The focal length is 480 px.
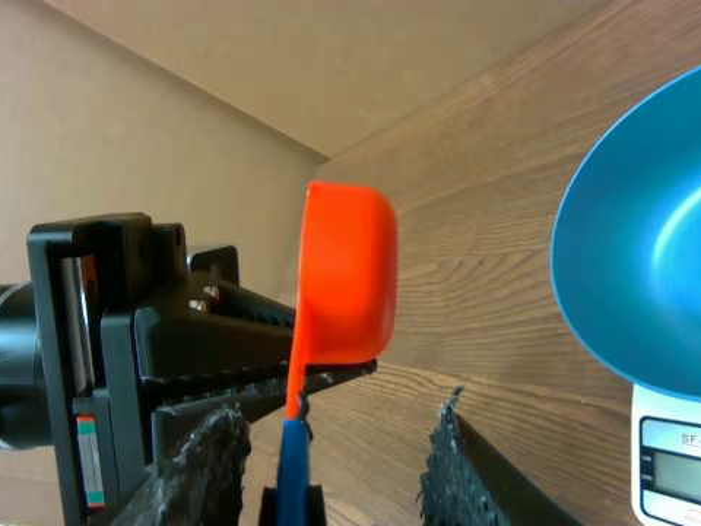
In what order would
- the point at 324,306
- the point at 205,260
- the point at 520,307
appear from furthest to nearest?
the point at 520,307 > the point at 205,260 > the point at 324,306

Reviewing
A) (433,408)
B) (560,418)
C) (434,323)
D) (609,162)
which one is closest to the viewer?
(609,162)

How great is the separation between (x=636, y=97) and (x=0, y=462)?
36.88 inches

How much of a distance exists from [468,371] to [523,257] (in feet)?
0.385

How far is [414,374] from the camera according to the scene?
511mm

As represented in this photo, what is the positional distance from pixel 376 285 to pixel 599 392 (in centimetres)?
29.0

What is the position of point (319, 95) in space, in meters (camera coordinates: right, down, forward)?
(-0.048, -0.258, 0.730)

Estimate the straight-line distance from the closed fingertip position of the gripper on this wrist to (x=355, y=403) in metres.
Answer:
0.508

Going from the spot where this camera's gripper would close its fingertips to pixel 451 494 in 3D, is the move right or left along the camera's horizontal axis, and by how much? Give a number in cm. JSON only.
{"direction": "right", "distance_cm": 1.9}

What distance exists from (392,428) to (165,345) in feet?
1.371

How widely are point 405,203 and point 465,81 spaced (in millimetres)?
176

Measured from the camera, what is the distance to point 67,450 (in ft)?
0.449

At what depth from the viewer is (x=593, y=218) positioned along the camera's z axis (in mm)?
288

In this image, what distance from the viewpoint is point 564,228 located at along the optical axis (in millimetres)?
285

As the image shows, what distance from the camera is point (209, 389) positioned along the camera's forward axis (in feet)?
0.487

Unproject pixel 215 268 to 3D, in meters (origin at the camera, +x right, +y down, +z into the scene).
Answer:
(-0.066, 0.003, 0.232)

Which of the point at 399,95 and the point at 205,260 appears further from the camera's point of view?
the point at 399,95

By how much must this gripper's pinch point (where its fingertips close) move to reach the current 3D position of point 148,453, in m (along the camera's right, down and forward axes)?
(-0.059, 0.023, 0.045)

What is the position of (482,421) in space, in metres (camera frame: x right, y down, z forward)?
(0.115, 0.137, 0.412)

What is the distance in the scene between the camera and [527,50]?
1.741ft

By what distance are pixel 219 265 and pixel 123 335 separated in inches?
4.15

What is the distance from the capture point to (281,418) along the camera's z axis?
75.4 cm

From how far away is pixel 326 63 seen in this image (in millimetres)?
653

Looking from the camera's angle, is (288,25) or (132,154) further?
(132,154)

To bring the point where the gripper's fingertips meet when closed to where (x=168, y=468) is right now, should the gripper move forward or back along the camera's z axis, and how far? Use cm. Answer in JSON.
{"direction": "back", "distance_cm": 2.8}

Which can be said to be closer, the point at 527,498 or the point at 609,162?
the point at 527,498

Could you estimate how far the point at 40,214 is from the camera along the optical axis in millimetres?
705
